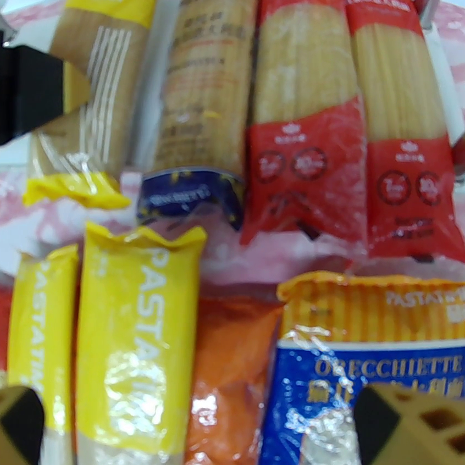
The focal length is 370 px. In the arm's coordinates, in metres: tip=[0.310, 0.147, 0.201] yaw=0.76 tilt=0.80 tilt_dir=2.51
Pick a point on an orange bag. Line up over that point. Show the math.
Orange bag: at (226, 388)
Where the gripper would land: (246, 377)
Offset right in the image: about -0.013 m
Offset up in the image: about -0.007 m
Image right, in the arm's axes = (cos(yaw), sin(yaw)) = (cos(0.76), sin(0.76)) = (0.725, 0.689)
Image up, in the arm's axes = (-sin(yaw), cos(yaw)) = (-0.689, 0.725)
Move = offset right * image right + offset up * image up = -0.013 * (0.725, 0.689) + (-0.007) * (-0.689, 0.725) = (-0.005, -0.014) m
New position = tip + move = (0.310, 0.147) + (-0.005, -0.014) = (0.305, 0.133) m
Distance to move = sqrt((-0.005)^2 + (-0.014)^2) = 0.015 m
Lined up before moving (within 0.02 m)? 0.015 < 0.02, so yes
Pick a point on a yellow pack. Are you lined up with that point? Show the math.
Yellow pack: at (100, 81)
Where the gripper would land: (246, 377)
Offset right in the image: about -0.086 m
Offset up in the image: about 0.198 m
Image right, in the arm's axes = (cos(yaw), sin(yaw)) = (cos(0.76), sin(0.76)) = (0.725, 0.689)
Image up, in the arm's axes = (-sin(yaw), cos(yaw)) = (-0.689, 0.725)
Move = offset right * image right + offset up * image up = -0.086 * (0.725, 0.689) + 0.198 * (-0.689, 0.725) = (-0.199, 0.084) m
New position = tip + move = (0.310, 0.147) + (-0.199, 0.084) = (0.111, 0.231) m
Distance to move = sqrt((-0.199)^2 + 0.084^2) = 0.216 m
Lined up (within 0.02 m)? 0.216 >= 0.02, so no
